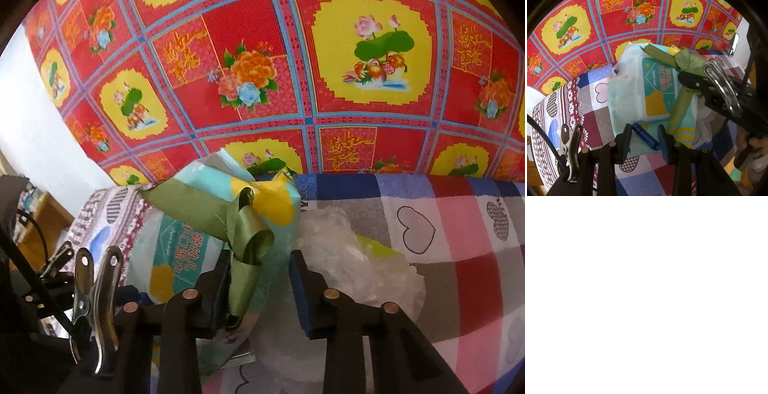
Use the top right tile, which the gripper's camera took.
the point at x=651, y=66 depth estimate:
118 mm
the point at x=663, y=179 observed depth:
137 mm
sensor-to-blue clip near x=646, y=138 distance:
110 mm
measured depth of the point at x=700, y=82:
96 mm
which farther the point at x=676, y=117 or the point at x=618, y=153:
the point at x=676, y=117
